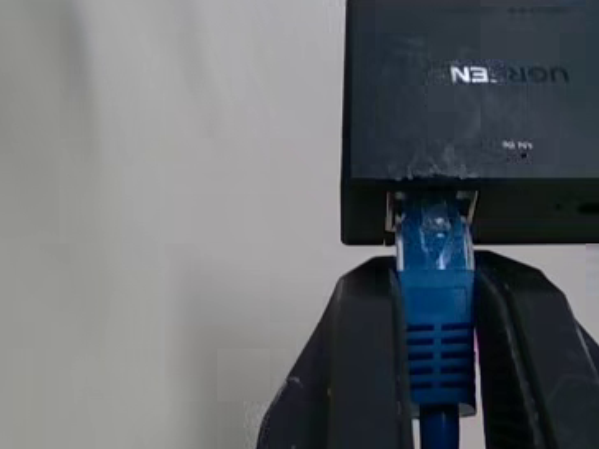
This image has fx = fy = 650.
**Let me check the distance from the spot at pixel (x=522, y=94) to the spot at pixel (x=214, y=60). Measure in cm. Return JSON.**
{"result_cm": 20.6}

**In this picture, how far from the camera is the spot at pixel (x=557, y=37)? Measure in cm. Return JSON.**
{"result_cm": 10.4}

**Figure out the depth difference between the spot at pixel (x=188, y=388) and the closer spot at pixel (x=410, y=147)
Measure in cm. Return JSON.**
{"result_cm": 9.2}

**Which one is closer up, the spot at pixel (x=214, y=60) or the spot at pixel (x=318, y=407)? Return JSON.**
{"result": "spot at pixel (x=318, y=407)"}

**Estimate the camera's range to the spot at pixel (x=504, y=214). Measure in cm. Return JSON.**
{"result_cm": 9.6}

**Give me the depth of the spot at pixel (x=522, y=94). Measure in cm. Return JSON.**
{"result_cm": 9.8}

